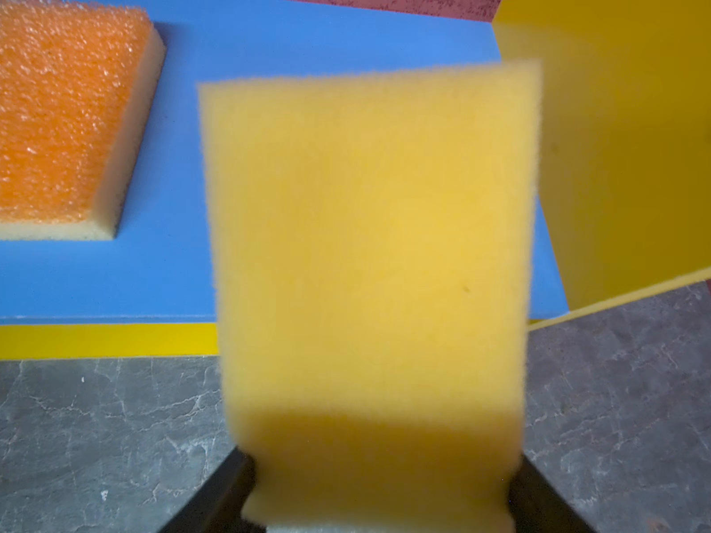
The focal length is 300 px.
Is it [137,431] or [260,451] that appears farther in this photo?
[137,431]

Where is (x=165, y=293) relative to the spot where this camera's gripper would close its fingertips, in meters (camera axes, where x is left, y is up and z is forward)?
(0.084, 0.039, 0.033)

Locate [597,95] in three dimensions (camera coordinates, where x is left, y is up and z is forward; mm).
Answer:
(-105, 69, 123)

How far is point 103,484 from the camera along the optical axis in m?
0.224

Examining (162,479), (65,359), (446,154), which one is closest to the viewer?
(446,154)

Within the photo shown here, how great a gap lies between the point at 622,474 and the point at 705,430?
100mm

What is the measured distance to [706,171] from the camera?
0.085m

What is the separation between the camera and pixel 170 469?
0.752ft

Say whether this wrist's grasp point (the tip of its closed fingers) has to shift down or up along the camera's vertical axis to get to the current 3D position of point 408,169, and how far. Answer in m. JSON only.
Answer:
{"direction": "up", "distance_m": 0.068}

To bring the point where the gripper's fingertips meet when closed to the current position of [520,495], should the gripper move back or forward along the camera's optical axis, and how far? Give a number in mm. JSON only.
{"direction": "back", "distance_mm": 32}

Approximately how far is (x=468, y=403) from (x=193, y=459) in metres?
0.245

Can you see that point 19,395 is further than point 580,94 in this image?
Yes

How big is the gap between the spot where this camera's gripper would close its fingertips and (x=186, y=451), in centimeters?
20.7

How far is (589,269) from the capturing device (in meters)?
0.124

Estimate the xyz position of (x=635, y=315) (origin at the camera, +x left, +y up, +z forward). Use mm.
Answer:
(-291, -47, 296)

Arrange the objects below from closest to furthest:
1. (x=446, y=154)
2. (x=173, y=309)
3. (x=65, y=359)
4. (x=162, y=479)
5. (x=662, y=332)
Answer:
1. (x=446, y=154)
2. (x=173, y=309)
3. (x=162, y=479)
4. (x=65, y=359)
5. (x=662, y=332)

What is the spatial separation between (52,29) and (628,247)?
10.43 inches

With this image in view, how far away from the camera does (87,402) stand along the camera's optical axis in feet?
0.789

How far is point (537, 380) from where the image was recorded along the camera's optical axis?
0.268m

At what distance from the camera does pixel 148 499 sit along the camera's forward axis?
0.730 ft

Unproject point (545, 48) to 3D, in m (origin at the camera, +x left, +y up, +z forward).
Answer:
(-0.104, 0.111, 0.156)

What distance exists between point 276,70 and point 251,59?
0.016 metres

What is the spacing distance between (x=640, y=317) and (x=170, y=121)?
0.431 m

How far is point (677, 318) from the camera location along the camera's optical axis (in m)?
0.298

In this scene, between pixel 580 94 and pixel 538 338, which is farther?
pixel 538 338

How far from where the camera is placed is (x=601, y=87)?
0.121m

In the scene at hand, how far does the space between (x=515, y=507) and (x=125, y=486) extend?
27.2 cm
